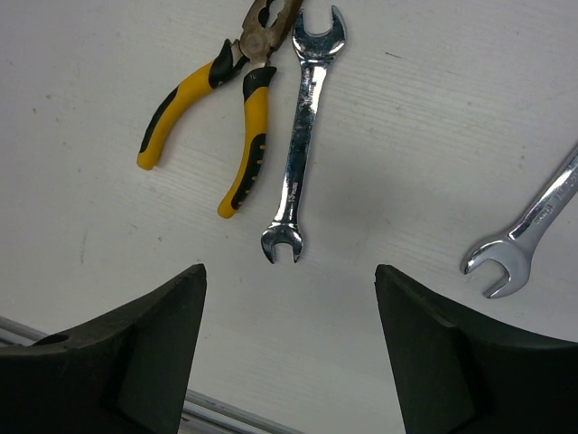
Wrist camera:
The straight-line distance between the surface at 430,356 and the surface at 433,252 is 5.8 in.
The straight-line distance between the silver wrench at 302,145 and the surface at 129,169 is 4.8 in.
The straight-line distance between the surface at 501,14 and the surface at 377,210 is 4.9 in.
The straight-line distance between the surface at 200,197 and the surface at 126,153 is 2.3 in.
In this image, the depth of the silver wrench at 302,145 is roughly 8.6 in.
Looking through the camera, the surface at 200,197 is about 9.4 in away.
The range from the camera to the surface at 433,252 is 8.8 in.
